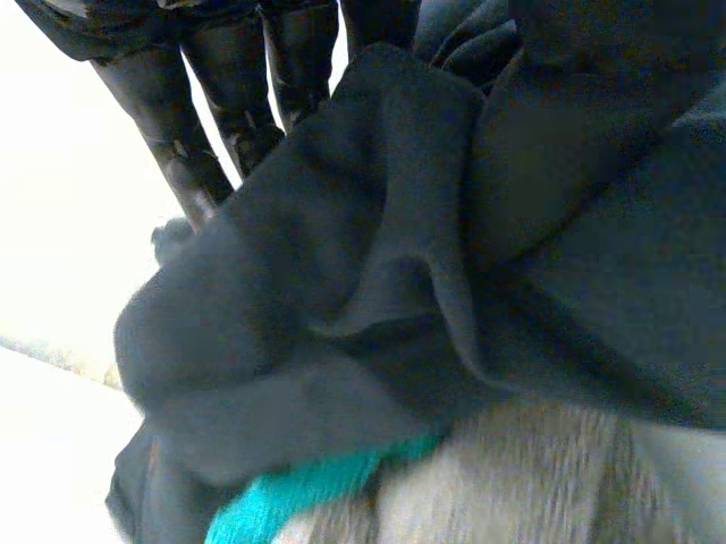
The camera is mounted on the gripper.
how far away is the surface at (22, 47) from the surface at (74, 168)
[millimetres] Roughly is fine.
Looks like 113 mm.

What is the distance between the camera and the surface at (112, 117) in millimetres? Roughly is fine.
Roughly 446 mm.

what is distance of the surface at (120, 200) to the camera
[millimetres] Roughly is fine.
Close to 461 mm.

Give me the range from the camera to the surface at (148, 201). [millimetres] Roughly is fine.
Around 471 mm.

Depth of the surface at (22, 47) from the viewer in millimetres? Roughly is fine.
Estimated at 411 mm.

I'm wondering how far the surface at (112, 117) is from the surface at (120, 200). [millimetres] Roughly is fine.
About 83 mm apart.

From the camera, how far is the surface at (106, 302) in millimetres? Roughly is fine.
I'd estimate 472 mm.

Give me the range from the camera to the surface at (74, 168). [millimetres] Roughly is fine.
It's 441 mm away.

